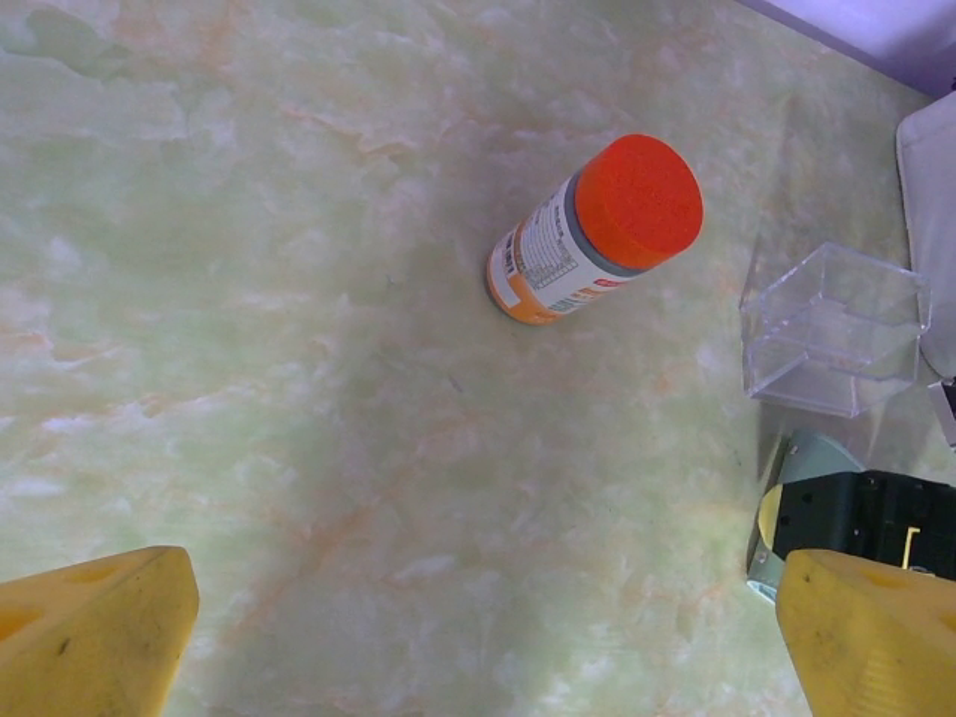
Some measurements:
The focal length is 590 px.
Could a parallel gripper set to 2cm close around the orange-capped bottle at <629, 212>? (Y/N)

N

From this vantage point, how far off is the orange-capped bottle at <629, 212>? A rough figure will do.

It's about 23cm away.

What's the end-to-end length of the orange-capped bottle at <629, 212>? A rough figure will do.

I'd put the orange-capped bottle at <629, 212> at 11cm.

